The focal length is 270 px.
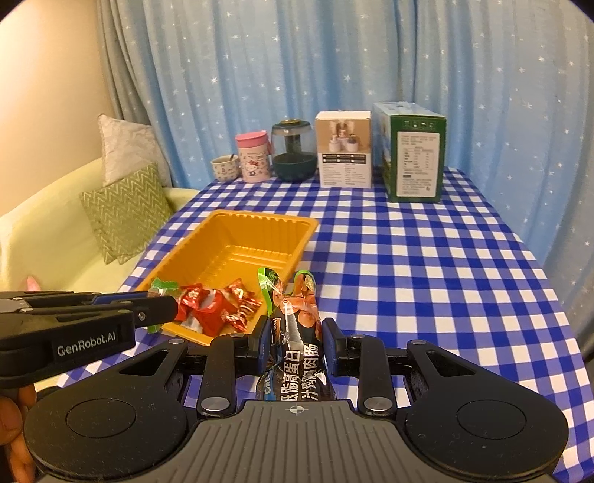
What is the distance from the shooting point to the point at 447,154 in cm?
78.0

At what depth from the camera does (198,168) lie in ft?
4.44

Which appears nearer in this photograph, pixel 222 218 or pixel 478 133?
pixel 222 218

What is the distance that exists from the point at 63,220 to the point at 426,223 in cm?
146.1

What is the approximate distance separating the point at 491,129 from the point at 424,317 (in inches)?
28.56

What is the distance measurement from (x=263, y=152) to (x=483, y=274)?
648 mm

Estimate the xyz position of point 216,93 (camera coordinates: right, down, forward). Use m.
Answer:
(-0.333, -0.690, 0.993)

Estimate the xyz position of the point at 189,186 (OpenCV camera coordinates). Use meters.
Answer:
(-0.593, -0.393, 1.437)

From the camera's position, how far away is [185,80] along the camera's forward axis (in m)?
1.05

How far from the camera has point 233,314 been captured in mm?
386

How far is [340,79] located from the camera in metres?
0.83

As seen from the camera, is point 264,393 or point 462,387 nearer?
point 462,387

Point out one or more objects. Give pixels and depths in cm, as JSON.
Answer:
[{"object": "dark sausage pack", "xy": [297, 334], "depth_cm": 13.0}]

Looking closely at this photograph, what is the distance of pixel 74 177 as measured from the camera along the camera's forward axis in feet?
3.41

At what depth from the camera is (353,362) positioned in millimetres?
92

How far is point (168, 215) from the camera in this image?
1310 mm

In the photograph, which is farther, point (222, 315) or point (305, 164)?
point (305, 164)

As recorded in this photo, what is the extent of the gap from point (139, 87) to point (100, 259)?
941 millimetres
